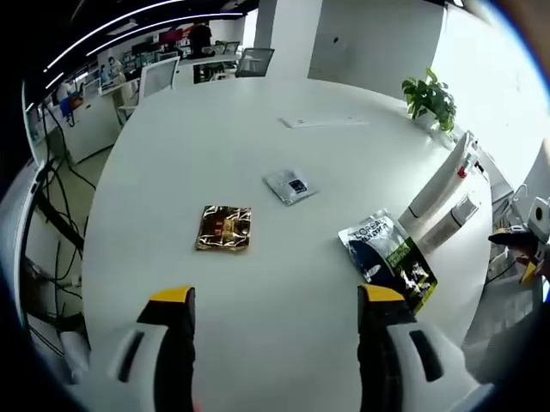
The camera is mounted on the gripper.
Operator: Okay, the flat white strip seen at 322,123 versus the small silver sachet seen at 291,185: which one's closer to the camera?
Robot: small silver sachet
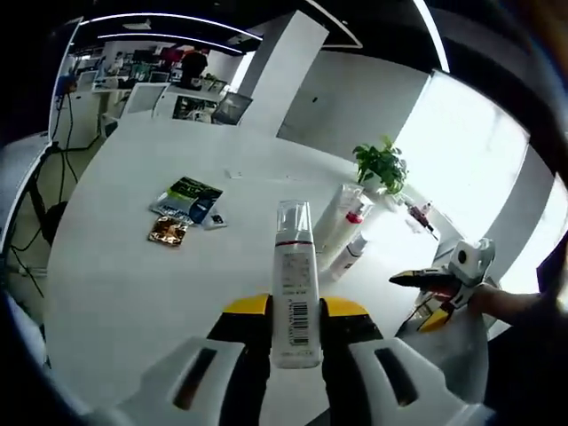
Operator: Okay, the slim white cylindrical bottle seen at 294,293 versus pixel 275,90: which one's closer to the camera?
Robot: slim white cylindrical bottle seen at 294,293
